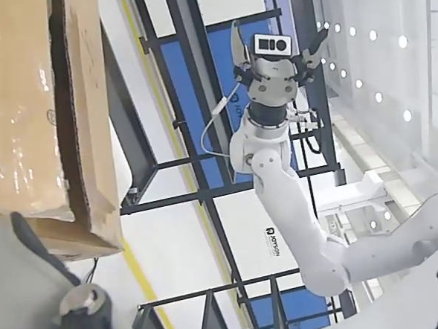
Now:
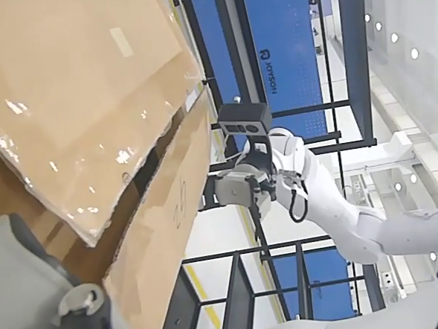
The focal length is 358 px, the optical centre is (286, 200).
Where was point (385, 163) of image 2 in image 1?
[358, 201]
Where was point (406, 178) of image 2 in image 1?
[380, 215]
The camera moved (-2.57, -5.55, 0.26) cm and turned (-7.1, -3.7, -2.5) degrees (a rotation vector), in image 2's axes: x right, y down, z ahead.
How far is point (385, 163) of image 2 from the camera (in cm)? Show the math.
Match in image 1: (358, 201)
Lens distortion: small
Corrected for the turn = (358, 201) rotated by (7.1, 3.7, 2.5) degrees = (384, 160)
Parallax in y = 160 − 163 = -3 px, too small to triangulate
Depth by eye ≈ 599.8 cm
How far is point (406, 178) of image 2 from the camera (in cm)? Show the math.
Match in image 1: (380, 215)
Lens distortion: small
Corrected for the turn = (380, 215) rotated by (7.1, 3.7, 2.5) degrees = (406, 175)
Parallax in y = 175 − 178 = -3 px, too small to triangulate
Depth by eye ≈ 597.3 cm
